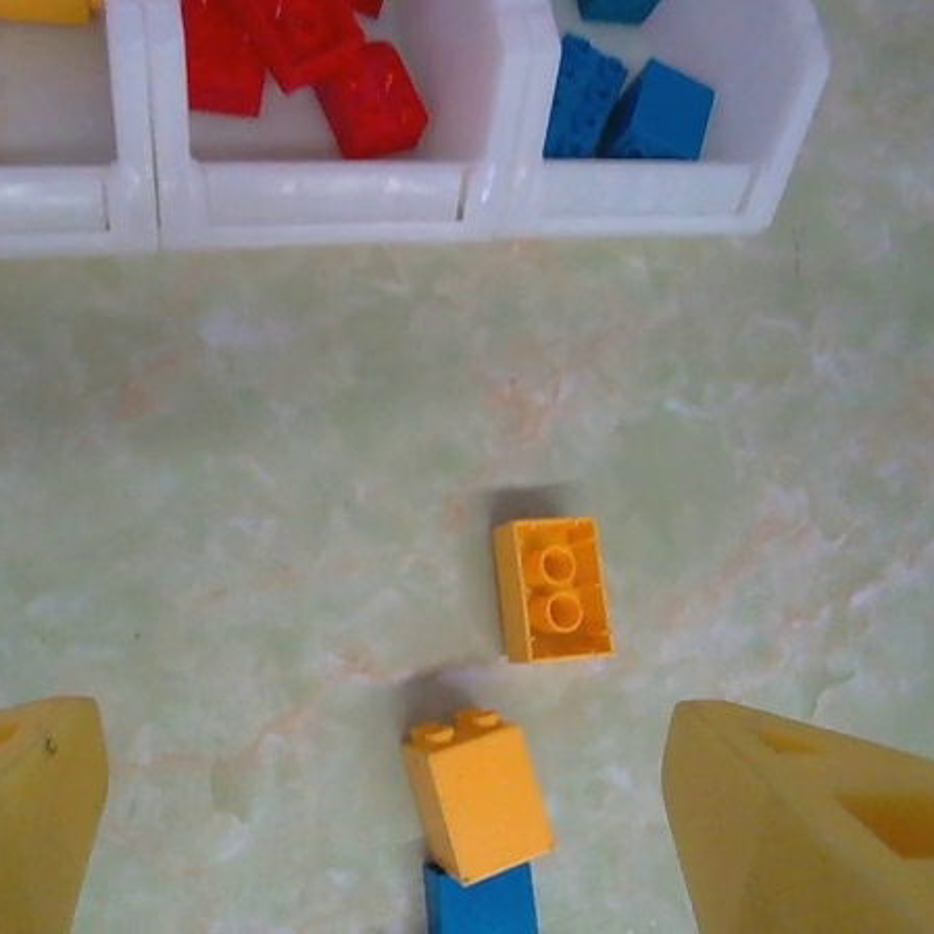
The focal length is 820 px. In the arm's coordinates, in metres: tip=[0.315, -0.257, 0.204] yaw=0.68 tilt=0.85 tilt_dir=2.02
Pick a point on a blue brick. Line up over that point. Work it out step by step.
Blue brick: pixel (478, 903)
Where the gripper would land: (242, 693)
Gap right in the picture: about 0.075 m
Gap up in the picture: about -0.061 m
Picture right, in the arm's axes = (cos(yaw), sin(yaw)) = (cos(0.68), sin(0.68)) = (0.778, 0.629)
Picture up, in the arm's axes = (-sin(yaw), cos(yaw)) = (-0.629, 0.778)
Move = gap right * picture right + gap up * picture up = 0.075 * (0.778, 0.629) + (-0.061) * (-0.629, 0.778) = (0.097, 0.000) m
Target = tip + move = (0.315, -0.257) + (0.097, 0.000) = (0.412, -0.257) m
Distance to move = sqrt(0.097^2 + 0.000^2) = 0.097 m
Lined up already (within 0.02 m)? 0.097 >= 0.02, so no
